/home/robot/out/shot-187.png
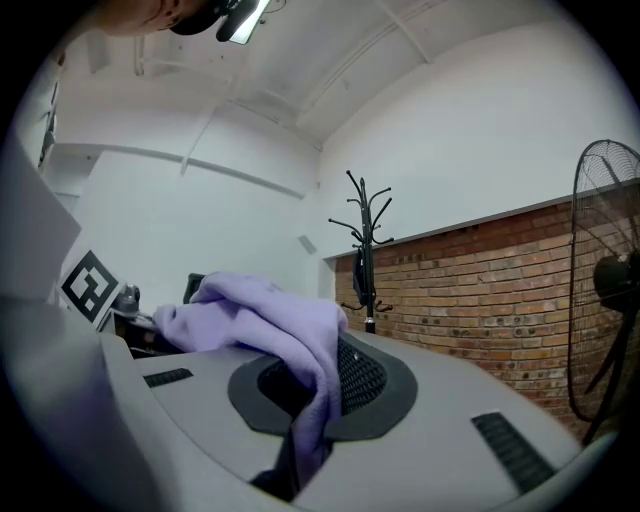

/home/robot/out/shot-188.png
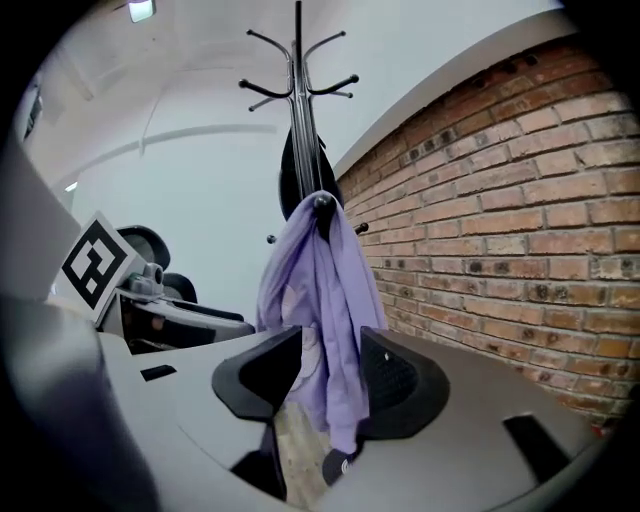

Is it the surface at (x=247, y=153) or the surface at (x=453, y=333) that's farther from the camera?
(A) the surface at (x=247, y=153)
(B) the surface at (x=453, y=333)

(A)

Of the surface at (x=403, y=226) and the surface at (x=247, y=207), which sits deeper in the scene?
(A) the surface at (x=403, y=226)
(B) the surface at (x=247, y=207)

(B)

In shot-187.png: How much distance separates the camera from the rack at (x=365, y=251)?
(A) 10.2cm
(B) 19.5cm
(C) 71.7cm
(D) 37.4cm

(C)

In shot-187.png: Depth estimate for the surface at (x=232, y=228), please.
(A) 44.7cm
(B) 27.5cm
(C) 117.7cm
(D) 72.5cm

(C)

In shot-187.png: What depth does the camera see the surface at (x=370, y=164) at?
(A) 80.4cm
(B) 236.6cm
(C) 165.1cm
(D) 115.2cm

(D)

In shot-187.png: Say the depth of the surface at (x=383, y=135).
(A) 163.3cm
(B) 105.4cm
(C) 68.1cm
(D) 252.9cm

(B)

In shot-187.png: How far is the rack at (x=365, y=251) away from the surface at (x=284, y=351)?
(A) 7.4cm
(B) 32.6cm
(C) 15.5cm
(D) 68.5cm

(D)

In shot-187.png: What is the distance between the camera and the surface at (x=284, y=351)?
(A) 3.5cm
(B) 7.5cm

(B)

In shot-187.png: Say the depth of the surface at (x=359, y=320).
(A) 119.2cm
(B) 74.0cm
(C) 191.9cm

(A)

